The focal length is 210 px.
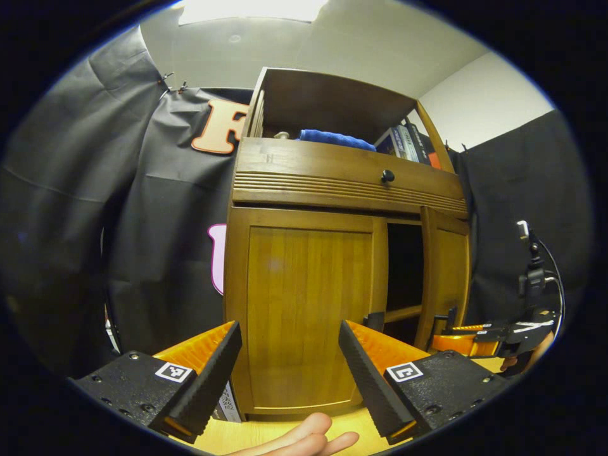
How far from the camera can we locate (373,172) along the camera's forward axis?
320mm

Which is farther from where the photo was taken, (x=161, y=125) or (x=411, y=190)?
(x=161, y=125)

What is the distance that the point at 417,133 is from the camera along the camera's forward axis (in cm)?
52.9

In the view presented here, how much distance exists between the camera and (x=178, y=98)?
579mm

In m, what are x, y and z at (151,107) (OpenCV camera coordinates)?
(-0.562, -0.525, 0.460)

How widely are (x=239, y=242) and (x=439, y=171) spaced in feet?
1.433

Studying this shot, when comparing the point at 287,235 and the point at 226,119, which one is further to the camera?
the point at 226,119

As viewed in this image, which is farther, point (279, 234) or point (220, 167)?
point (220, 167)

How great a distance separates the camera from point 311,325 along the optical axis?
25.5cm

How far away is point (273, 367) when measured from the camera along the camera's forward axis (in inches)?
9.12

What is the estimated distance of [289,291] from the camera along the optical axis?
10.12 inches

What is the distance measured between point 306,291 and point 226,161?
0.625 meters

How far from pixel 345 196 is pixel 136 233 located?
0.565m

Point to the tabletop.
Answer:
(266, 437)

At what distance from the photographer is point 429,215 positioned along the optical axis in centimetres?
27.5

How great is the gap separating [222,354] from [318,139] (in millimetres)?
377

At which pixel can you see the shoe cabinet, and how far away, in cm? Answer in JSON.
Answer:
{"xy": [346, 266], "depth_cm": 28.1}

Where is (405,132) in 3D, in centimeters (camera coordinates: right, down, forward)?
(34.4, -35.9, 54.3)

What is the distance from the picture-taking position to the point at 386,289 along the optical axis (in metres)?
0.290
